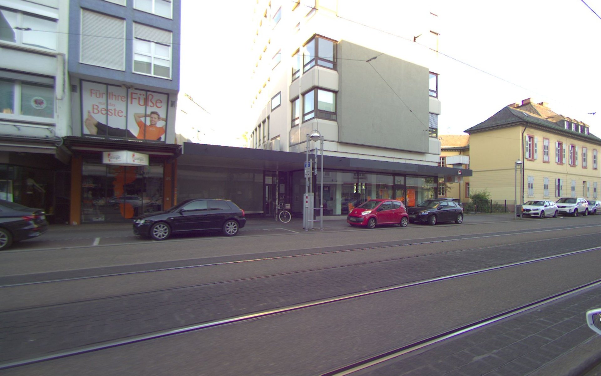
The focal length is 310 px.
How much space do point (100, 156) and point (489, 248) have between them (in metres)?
16.7

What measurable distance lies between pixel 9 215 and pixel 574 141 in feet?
173

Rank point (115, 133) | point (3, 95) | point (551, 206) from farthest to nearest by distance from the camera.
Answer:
point (551, 206) → point (115, 133) → point (3, 95)

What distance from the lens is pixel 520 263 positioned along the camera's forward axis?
6.53m

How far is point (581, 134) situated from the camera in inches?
1520

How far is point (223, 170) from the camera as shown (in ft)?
61.3

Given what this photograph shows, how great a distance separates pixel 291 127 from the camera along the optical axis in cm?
2147

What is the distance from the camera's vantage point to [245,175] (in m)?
19.4

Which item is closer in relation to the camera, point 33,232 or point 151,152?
point 33,232

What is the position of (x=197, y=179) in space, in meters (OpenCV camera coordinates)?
(-6.16, -0.61, 17.96)

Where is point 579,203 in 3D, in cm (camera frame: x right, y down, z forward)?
(2636, 119, 2939)

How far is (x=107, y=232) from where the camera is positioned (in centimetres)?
1175

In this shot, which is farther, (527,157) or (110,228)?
(527,157)

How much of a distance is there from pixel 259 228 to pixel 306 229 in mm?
2081

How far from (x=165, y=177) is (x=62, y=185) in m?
4.48

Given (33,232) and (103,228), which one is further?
(103,228)

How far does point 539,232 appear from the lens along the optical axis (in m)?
12.1

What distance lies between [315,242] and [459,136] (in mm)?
49881

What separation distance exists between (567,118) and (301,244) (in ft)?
156

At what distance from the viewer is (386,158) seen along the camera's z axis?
22.6 metres

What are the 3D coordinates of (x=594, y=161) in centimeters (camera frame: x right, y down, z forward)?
(4006, -379, 4238)

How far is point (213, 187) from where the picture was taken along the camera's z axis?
18439 mm

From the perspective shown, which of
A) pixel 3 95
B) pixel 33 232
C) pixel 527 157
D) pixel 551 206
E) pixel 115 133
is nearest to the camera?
pixel 33 232
